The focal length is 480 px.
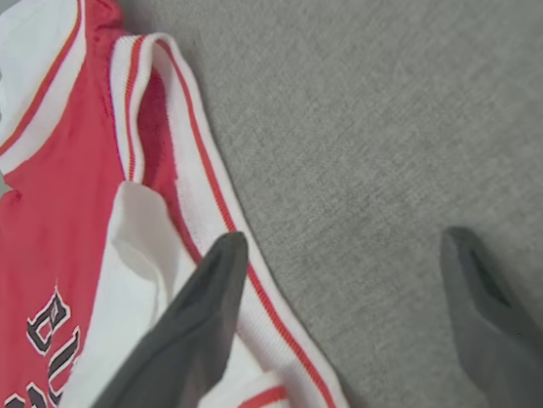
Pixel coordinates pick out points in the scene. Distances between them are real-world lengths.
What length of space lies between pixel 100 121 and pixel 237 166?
91 mm

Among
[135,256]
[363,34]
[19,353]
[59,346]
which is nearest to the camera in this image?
[363,34]

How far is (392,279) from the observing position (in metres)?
0.093

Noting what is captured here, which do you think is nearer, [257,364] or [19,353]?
[257,364]

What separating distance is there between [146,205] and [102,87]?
0.056m

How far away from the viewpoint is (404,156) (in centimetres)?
9.1

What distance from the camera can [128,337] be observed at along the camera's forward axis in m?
0.166

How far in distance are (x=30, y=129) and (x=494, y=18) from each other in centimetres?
22.4

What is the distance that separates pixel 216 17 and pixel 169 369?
0.349 feet

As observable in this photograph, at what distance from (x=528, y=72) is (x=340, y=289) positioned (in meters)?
0.057

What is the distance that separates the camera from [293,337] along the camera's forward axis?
0.372 feet

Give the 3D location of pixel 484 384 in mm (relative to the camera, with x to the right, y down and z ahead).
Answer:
(33, 28, 72)

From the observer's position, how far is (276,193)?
0.394 feet

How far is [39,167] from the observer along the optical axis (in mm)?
254

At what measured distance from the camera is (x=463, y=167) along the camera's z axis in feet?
0.261

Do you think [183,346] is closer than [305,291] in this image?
Yes

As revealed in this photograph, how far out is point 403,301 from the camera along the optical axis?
0.299 ft

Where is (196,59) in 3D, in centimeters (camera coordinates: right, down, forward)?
(-2.3, -4.4, 15.1)

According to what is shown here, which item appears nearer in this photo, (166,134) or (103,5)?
(166,134)

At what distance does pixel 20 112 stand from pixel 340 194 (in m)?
0.194

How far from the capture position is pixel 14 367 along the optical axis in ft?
0.987

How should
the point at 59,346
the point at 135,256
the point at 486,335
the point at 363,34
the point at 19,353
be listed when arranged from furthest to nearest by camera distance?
1. the point at 19,353
2. the point at 59,346
3. the point at 135,256
4. the point at 363,34
5. the point at 486,335

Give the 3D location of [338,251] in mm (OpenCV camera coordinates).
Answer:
(15, 10, 104)
